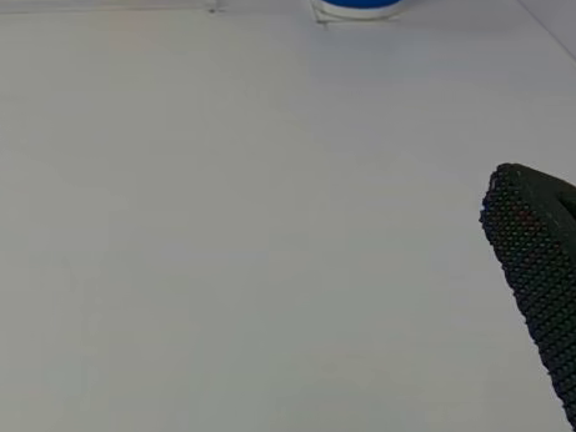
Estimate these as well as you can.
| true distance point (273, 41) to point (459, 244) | 19.8 centimeters |
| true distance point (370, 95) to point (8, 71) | 20.1 centimeters |
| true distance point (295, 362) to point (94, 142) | 16.5 centimeters |
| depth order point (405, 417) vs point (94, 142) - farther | Point (94, 142) |
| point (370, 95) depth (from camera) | 45.3 centimeters |
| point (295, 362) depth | 29.1 centimeters |
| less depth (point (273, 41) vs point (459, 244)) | Point (459, 244) |
